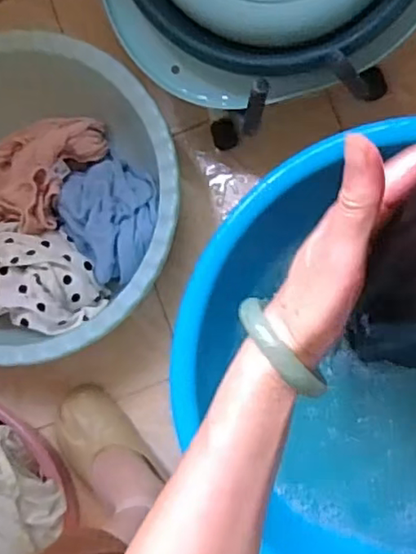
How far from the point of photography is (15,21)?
2.856 feet

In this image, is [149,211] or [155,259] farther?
[149,211]

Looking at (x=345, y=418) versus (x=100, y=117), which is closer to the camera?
(x=345, y=418)

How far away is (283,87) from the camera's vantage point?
60.9 centimetres

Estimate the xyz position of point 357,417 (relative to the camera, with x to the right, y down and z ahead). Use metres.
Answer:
(0.170, 0.160, 0.666)

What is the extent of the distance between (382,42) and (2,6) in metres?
0.566

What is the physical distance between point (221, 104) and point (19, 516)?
486 millimetres

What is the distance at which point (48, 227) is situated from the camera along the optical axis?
77.0cm

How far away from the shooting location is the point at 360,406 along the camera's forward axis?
66.3cm

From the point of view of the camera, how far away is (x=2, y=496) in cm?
59.8

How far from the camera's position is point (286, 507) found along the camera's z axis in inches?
26.54

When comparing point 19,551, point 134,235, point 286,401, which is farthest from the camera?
point 134,235

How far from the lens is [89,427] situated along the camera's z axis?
75.4 centimetres

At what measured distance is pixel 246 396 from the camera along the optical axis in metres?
0.310

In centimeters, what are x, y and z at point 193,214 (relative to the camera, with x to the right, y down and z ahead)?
(-1.7, -8.1, 80.1)

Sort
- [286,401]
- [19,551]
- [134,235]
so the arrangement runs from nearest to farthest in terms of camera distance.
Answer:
[286,401] → [19,551] → [134,235]

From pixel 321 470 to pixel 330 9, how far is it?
0.488 m

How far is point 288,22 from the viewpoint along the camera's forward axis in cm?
59.1

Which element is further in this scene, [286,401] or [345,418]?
[345,418]

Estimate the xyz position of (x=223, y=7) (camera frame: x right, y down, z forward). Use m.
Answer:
(0.017, -0.262, 0.598)

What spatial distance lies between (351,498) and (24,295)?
0.448m

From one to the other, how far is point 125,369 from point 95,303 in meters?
0.097

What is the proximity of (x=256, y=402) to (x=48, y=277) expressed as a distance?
476 mm
